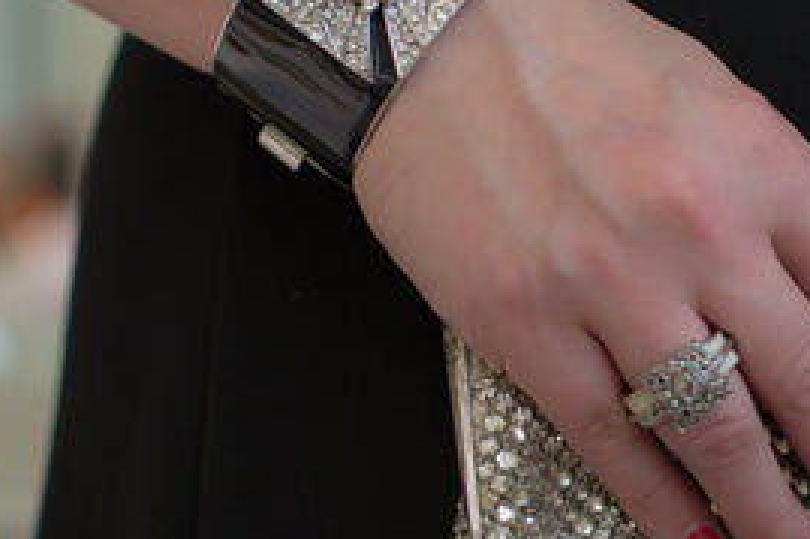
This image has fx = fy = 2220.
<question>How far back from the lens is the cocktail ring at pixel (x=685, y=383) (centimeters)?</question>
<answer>45.4 cm</answer>
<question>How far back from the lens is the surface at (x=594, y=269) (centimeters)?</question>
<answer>45.1 cm</answer>
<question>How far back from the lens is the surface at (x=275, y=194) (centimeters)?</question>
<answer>52.8 cm</answer>
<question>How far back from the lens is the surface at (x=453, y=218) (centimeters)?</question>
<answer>46.0 cm</answer>
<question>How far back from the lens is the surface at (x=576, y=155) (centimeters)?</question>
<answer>45.2 cm</answer>
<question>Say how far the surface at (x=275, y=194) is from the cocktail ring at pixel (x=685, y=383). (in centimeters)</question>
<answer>12.8 cm</answer>
